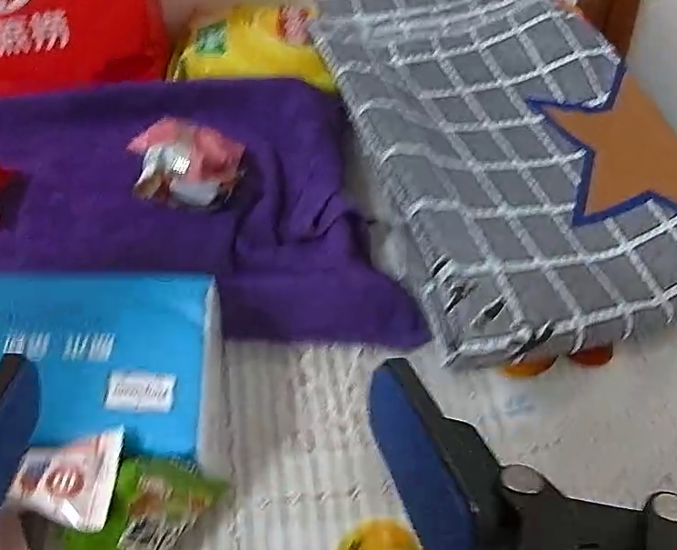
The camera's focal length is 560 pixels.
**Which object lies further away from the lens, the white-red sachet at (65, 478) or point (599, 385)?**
Point (599, 385).

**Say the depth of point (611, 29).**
53.7cm.

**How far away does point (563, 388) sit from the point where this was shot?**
28.7cm.

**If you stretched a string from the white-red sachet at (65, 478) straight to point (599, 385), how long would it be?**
26.8cm.

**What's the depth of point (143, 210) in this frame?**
34.3cm.

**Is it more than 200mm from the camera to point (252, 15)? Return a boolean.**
True

